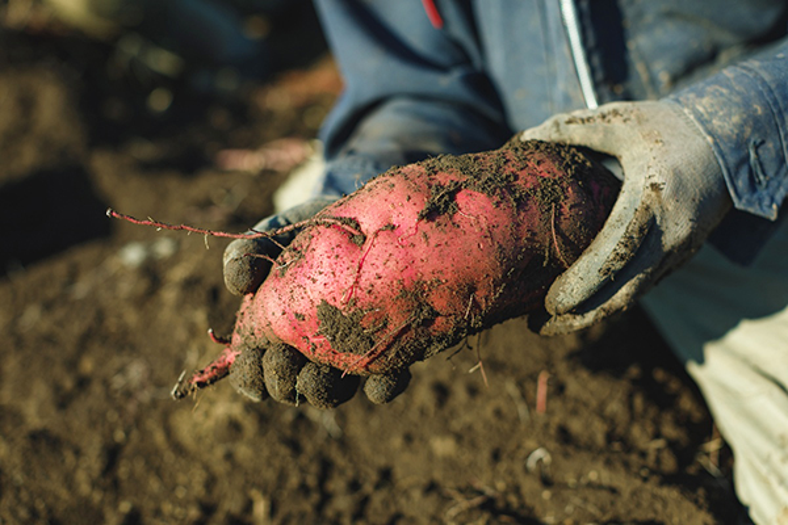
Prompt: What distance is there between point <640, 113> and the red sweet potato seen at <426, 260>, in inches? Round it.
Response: Around 6 inches.

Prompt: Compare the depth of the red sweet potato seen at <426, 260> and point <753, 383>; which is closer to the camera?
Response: The red sweet potato seen at <426, 260>.

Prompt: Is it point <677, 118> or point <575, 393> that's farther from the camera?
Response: Point <575, 393>.

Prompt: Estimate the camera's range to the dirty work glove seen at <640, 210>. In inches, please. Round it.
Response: Around 15 inches.

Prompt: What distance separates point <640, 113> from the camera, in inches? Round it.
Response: Around 16 inches.

